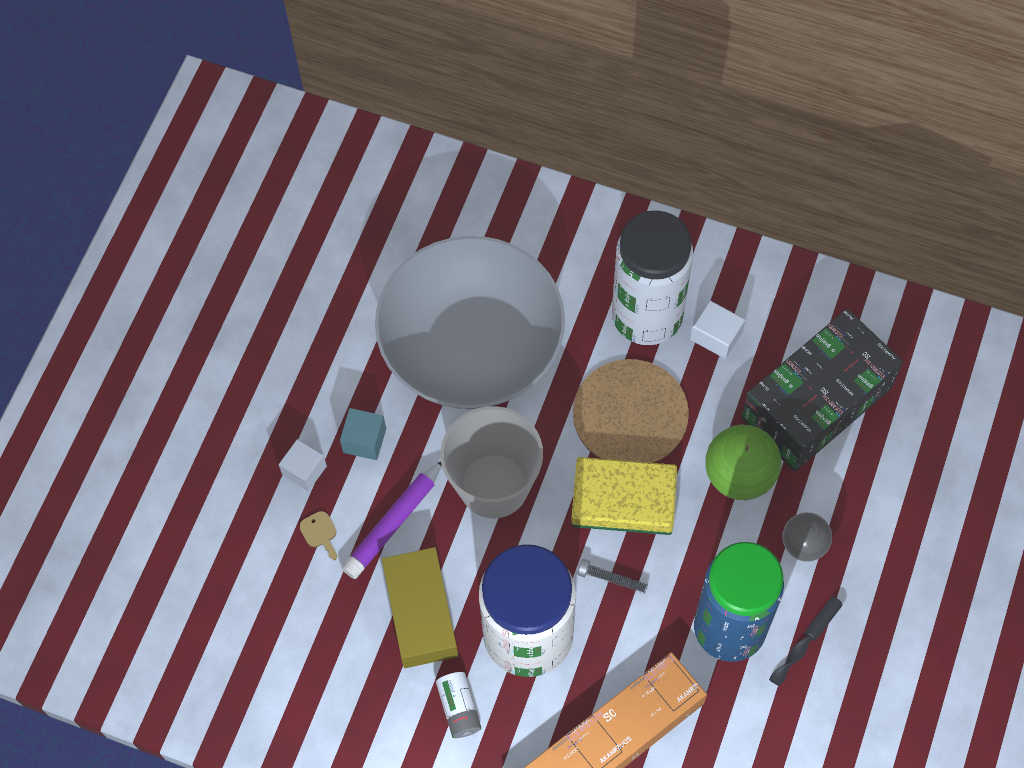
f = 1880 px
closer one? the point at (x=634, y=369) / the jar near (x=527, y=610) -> jar near (x=527, y=610)
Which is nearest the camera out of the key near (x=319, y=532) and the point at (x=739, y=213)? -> key near (x=319, y=532)
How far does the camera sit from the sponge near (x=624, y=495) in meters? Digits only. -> 1.65
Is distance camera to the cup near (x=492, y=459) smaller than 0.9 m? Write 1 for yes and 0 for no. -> 0
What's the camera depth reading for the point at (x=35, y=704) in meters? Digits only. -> 1.61
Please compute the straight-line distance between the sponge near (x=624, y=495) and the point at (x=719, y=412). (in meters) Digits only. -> 0.13
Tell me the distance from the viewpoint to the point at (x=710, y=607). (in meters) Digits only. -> 1.51
